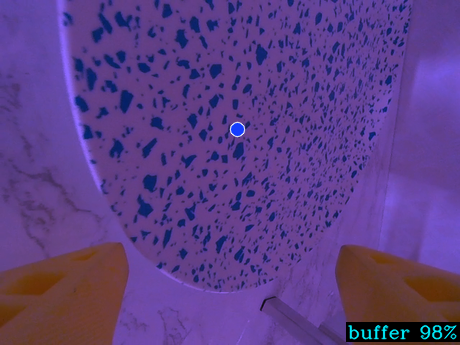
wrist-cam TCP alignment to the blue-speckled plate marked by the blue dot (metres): right by 0.002, up by 0.027
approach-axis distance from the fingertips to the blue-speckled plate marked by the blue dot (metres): 0.049
